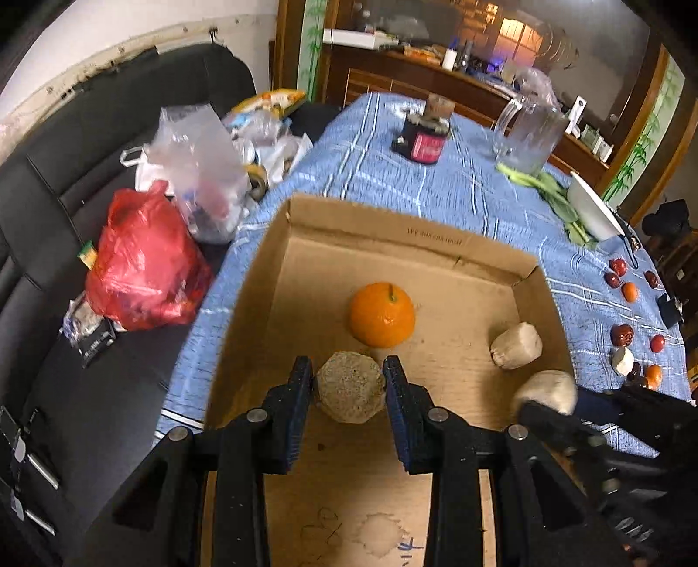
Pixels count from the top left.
Is the round orange tangerine seen at (x=382, y=315) small enough across to fit a 82 millimeters opening? True or false?
true
Which one is closer to the lens, the speckled beige faceted chunk seen at (x=351, y=387) or the round orange tangerine seen at (x=382, y=315), in this image?
the speckled beige faceted chunk
Which is at a greater distance from the camera, the shallow brown cardboard box seen at (x=436, y=261) or the red plastic bag seen at (x=144, y=270)?
the red plastic bag
